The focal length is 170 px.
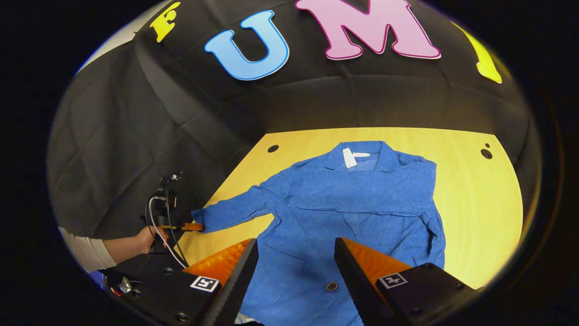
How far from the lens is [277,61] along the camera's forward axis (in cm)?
49.7

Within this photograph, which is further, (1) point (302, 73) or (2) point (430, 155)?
(1) point (302, 73)

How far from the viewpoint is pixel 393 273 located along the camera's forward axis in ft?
0.21

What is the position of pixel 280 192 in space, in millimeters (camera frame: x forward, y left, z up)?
(509, 27, -103)

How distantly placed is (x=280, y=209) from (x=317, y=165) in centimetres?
20.7

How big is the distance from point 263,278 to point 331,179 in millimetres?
350

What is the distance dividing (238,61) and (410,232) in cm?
81.2

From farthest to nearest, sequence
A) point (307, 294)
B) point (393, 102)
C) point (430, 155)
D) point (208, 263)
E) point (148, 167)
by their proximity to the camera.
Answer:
point (148, 167) → point (393, 102) → point (430, 155) → point (307, 294) → point (208, 263)

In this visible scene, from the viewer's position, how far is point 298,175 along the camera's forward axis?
0.54 metres

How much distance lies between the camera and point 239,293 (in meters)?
0.07

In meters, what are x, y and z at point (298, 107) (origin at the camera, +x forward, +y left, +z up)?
(0.671, -0.036, 0.269)

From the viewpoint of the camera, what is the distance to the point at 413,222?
25.8cm

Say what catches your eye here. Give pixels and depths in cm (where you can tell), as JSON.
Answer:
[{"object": "blue corduroy jacket", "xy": [351, 215], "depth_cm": 34.0}, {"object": "yellow wooden table", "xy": [481, 210]}]

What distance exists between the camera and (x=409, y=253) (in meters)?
0.21

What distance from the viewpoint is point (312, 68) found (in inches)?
19.12

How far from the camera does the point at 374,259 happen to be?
8.7 cm

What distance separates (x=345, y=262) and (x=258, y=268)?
0.982ft

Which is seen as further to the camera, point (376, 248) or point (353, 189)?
point (353, 189)
